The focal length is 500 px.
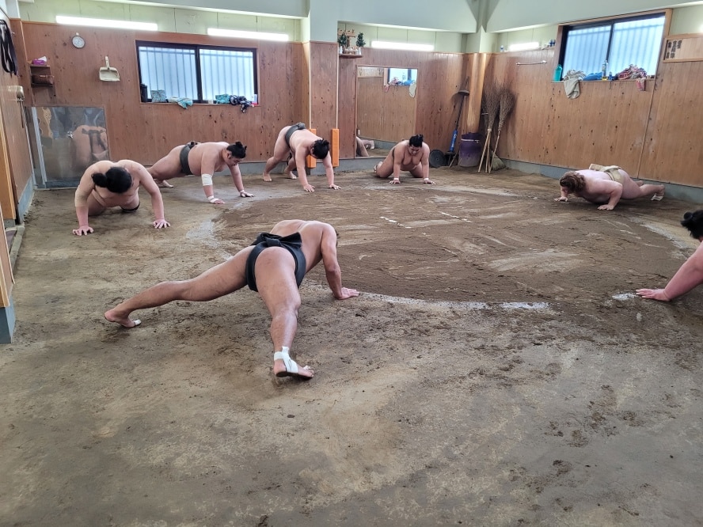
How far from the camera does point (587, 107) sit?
22.2 ft

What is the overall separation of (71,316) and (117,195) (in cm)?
190

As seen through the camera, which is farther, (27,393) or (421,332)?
(421,332)

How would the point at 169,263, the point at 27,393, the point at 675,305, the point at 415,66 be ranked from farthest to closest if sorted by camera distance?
the point at 415,66 → the point at 169,263 → the point at 675,305 → the point at 27,393

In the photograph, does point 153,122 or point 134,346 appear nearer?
point 134,346

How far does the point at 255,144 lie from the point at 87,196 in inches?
151

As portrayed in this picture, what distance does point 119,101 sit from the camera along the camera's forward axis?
6.43 m

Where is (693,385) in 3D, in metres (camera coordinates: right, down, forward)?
(1.32, 0.47, 1.95)

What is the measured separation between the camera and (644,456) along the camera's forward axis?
1.53 m

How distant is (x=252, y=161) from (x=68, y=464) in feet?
20.9

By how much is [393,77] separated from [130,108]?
5.39 m

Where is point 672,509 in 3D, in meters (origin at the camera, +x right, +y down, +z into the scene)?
(0.84, 0.64, 1.32)

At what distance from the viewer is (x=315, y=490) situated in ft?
4.46

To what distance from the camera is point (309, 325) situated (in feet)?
7.90

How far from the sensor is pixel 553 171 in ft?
24.3

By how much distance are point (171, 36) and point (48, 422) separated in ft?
19.8

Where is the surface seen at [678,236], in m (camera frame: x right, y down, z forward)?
(2.73, -0.22, 4.21)

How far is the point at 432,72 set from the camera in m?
8.32

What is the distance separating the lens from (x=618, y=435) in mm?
1628

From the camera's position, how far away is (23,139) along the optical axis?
17.2 feet

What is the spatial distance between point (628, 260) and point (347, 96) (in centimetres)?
544

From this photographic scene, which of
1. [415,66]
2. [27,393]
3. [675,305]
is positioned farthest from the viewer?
[415,66]
